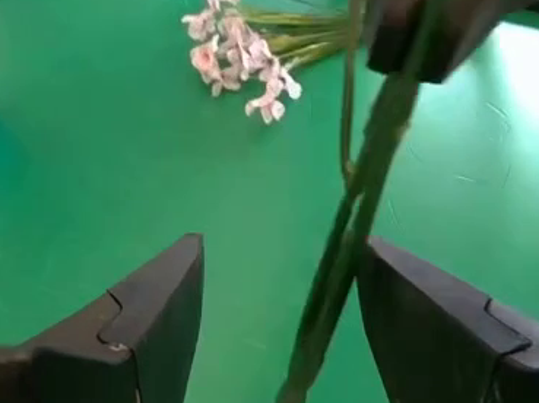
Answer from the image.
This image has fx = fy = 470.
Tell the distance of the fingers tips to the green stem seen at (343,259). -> The straight-line distance between the gripper tips and the green stem seen at (343,259) is 18 mm.
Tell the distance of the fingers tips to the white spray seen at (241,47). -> The straight-line distance between the gripper tips and the white spray seen at (241,47) is 326 mm.
